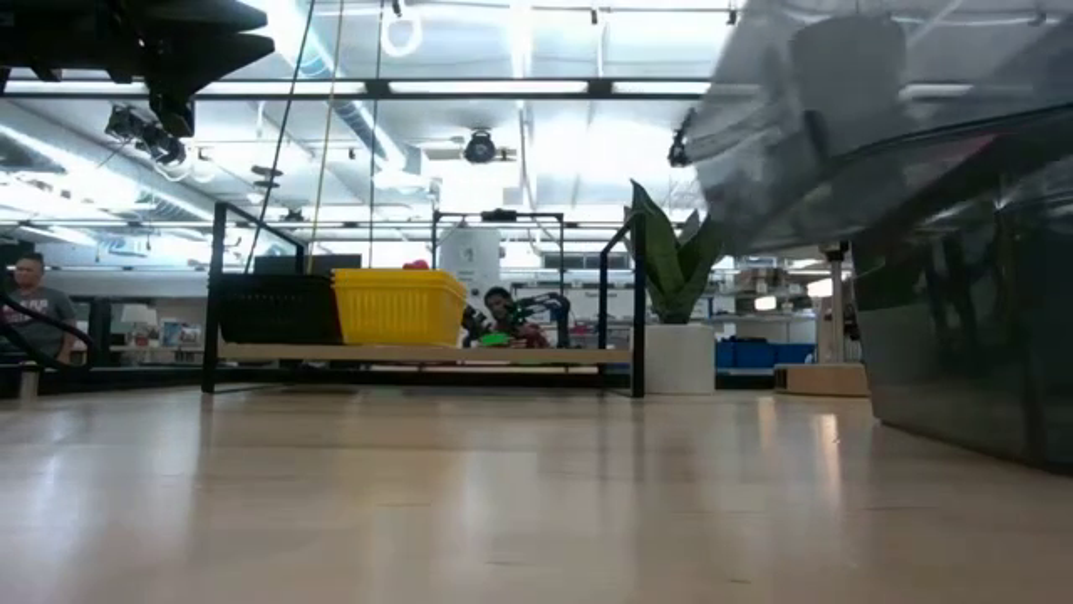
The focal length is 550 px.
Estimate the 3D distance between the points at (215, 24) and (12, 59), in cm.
12.7
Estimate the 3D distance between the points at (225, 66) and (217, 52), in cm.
1.2
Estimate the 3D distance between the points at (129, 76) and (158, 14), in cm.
6.5
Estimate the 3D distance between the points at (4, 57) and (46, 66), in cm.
2.0
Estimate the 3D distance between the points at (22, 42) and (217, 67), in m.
0.106
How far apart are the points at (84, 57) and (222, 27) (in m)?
0.089
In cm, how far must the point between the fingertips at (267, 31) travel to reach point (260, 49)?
1.5
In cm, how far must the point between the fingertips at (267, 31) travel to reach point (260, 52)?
1.7
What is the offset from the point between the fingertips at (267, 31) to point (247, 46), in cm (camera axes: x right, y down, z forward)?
-1.8, 0.8, 0.6
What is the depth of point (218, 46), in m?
0.404
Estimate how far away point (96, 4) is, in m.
0.346
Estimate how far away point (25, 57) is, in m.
0.353
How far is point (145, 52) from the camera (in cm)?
39.0
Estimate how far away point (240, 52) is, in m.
0.404
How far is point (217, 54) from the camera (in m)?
0.402
